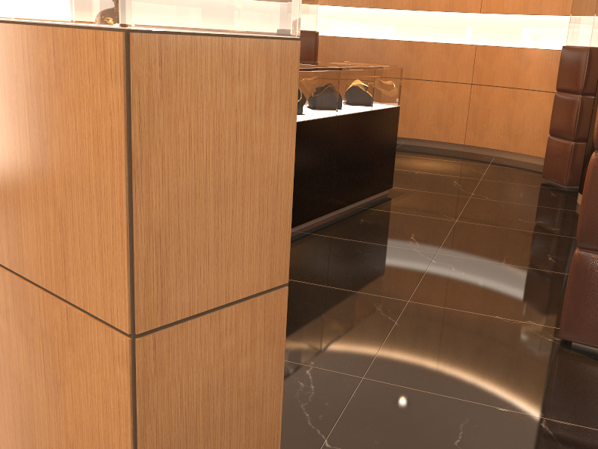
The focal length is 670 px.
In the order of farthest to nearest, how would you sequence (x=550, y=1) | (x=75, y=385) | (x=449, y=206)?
(x=550, y=1), (x=449, y=206), (x=75, y=385)

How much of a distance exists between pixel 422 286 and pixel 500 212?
230 centimetres

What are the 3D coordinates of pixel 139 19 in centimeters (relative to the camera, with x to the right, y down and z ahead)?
(-25, -32, 105)

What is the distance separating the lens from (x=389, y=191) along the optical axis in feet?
21.9

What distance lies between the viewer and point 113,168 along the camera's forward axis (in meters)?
1.12

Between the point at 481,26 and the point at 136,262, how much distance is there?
8.61 m

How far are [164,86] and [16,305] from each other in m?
0.66

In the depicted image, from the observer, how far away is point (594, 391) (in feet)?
9.73

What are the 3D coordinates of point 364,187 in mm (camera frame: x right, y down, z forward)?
(587, -335, 6005)

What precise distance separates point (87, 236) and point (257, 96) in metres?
0.40

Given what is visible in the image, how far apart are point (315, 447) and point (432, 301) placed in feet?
5.41

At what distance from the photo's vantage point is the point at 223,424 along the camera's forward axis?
55.3 inches

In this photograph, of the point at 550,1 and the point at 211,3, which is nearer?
the point at 211,3

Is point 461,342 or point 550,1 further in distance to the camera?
point 550,1

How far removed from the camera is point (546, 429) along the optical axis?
2647 mm

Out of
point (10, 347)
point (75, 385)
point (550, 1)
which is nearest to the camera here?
point (75, 385)

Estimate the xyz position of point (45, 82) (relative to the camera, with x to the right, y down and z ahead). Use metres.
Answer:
(-0.46, -0.25, 1.22)

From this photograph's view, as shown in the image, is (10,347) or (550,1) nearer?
(10,347)

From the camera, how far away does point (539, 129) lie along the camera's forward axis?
8.56 metres

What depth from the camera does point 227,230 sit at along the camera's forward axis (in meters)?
1.29

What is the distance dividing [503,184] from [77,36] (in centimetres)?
675

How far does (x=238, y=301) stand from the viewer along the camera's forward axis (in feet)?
4.46

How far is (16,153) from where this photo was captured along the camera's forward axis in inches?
52.7
